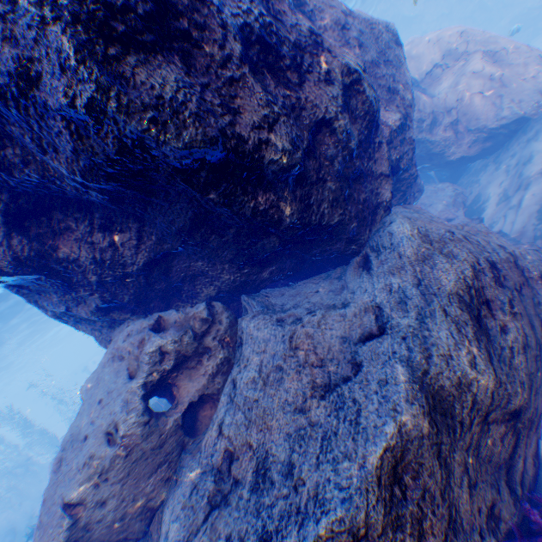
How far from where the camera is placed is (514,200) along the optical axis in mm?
7777

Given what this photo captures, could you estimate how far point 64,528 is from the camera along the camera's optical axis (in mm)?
3678

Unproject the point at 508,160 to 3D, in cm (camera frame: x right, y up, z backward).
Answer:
(771, 359, -886)

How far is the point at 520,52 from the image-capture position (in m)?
9.59

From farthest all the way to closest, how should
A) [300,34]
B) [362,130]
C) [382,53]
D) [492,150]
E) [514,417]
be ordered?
[492,150], [382,53], [362,130], [300,34], [514,417]

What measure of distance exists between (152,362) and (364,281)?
3513mm

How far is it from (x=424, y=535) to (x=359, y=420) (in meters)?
1.00

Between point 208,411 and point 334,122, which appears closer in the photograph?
point 334,122

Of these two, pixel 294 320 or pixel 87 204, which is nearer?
pixel 87 204

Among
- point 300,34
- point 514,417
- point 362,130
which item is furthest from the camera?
point 362,130

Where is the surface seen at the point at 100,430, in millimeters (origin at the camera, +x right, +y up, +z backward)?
(-2485, -2325, -4017)

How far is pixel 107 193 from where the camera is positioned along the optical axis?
3.07 metres

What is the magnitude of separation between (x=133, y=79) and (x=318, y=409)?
11.9 feet

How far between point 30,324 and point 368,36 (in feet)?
124

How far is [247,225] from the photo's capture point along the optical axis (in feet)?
12.4

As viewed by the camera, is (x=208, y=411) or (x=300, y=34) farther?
(x=208, y=411)

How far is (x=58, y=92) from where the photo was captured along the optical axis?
6.74ft

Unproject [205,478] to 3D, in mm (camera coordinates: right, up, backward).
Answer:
(-826, -2636, -3495)

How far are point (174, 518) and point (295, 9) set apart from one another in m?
8.45

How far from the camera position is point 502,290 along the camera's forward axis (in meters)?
3.78

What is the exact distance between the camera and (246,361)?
4274mm

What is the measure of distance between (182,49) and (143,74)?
54 cm

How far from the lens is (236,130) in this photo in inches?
103
